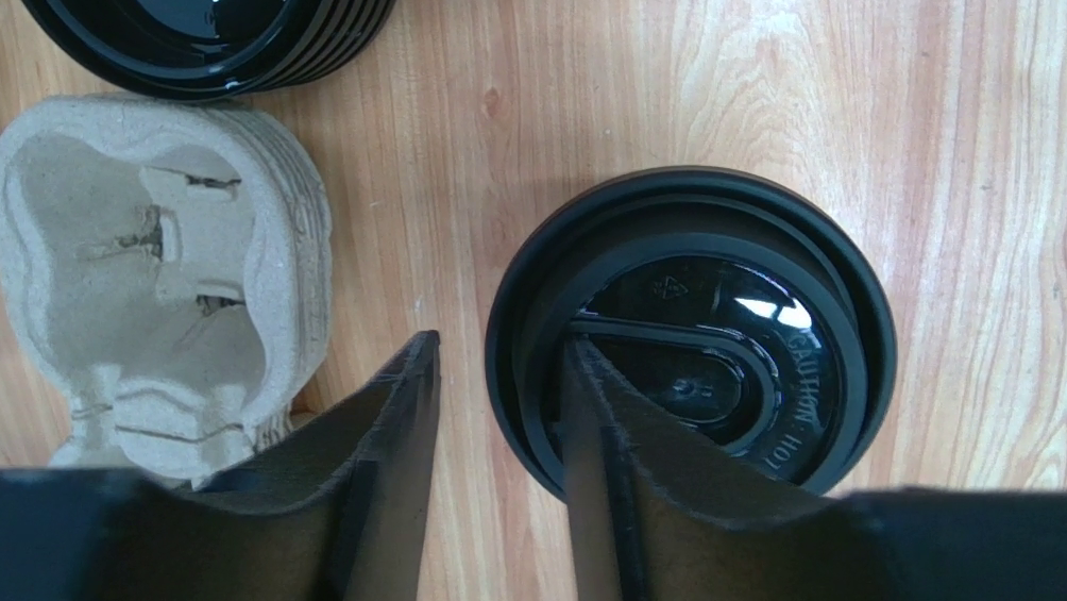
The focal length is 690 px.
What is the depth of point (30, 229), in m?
0.218
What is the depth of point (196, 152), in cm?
20.6
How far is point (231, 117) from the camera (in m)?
0.195
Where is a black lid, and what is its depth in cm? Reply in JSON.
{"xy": [689, 268], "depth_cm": 13.6}
